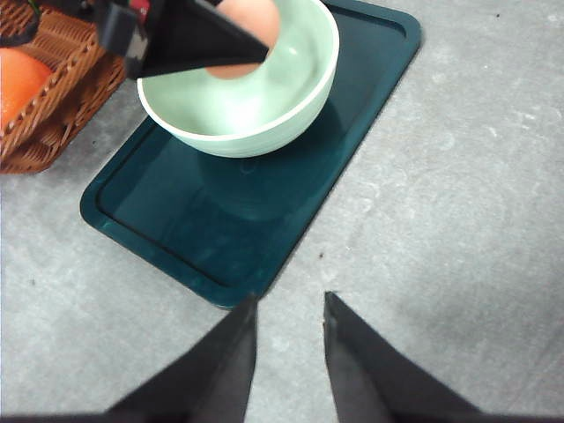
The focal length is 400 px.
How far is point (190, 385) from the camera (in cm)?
7.5
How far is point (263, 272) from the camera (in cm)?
24.9
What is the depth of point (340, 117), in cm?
29.5
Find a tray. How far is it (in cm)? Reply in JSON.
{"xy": [263, 220], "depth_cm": 26.8}
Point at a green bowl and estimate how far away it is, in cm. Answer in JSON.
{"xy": [256, 114], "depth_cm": 30.0}
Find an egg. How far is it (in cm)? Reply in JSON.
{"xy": [251, 25], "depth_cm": 23.2}
